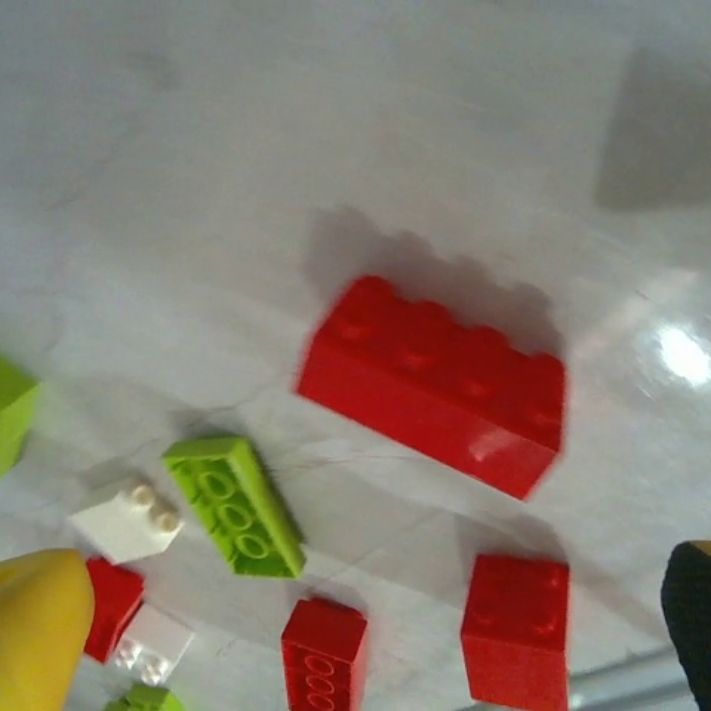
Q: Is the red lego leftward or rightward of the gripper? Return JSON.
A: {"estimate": "right"}
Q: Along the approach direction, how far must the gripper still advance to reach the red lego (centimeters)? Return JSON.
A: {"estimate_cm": 5}
